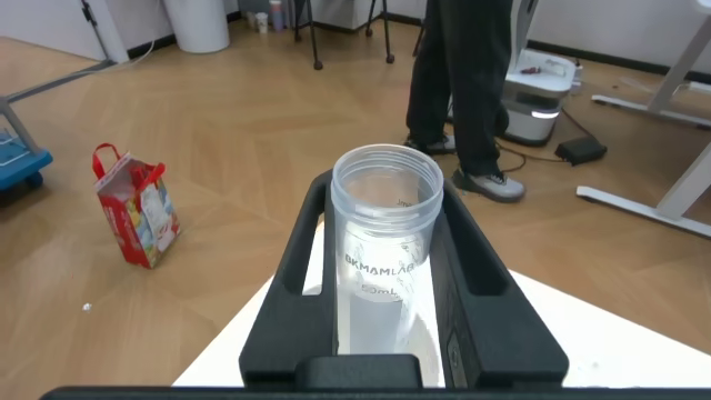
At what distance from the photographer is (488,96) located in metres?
1.19

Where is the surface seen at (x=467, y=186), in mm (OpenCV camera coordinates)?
(471, -51, 1436)

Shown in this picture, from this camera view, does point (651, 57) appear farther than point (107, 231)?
Yes

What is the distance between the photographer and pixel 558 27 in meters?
2.57

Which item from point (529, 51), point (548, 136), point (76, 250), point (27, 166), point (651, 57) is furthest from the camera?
point (651, 57)

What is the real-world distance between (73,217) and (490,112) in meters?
1.53

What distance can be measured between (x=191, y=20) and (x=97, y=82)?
0.68 meters

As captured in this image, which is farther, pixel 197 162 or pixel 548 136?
pixel 548 136

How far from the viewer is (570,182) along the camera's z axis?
1.50m

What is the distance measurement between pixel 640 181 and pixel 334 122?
1.38 meters

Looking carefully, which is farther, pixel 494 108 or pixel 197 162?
pixel 197 162

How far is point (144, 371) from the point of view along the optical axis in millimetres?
902

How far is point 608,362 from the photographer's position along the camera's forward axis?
0.763 feet

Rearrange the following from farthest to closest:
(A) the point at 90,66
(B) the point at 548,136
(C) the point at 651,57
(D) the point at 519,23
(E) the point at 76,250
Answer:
(C) the point at 651,57 > (A) the point at 90,66 > (B) the point at 548,136 > (D) the point at 519,23 > (E) the point at 76,250

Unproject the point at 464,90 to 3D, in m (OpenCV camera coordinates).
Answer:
(0.387, -0.363, 1.201)

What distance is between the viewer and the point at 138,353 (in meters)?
0.93

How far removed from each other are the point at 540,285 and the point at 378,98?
1.84 m

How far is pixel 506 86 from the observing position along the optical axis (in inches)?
62.13

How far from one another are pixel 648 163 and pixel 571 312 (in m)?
1.83

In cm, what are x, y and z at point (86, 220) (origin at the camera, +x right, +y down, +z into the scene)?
(-94.8, 7.8, 127.8)

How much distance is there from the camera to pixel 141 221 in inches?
39.51

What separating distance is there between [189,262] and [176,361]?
32.2 centimetres

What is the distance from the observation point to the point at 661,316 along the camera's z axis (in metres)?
1.05
